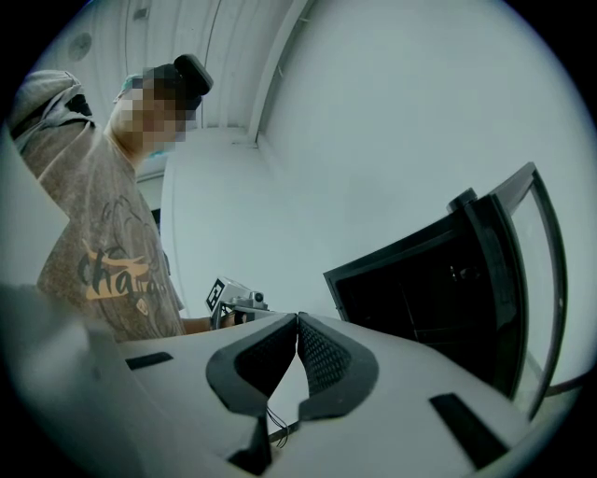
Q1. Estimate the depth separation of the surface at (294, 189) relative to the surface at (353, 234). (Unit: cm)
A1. 39.4 cm

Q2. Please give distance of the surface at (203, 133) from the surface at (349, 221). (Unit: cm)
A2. 185.5 cm

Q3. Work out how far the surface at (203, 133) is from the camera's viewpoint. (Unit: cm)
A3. 121.1 cm

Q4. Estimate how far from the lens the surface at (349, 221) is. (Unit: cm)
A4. 74.7 cm

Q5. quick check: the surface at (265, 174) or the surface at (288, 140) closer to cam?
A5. the surface at (288, 140)

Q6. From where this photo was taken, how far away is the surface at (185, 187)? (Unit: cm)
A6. 95.6 cm

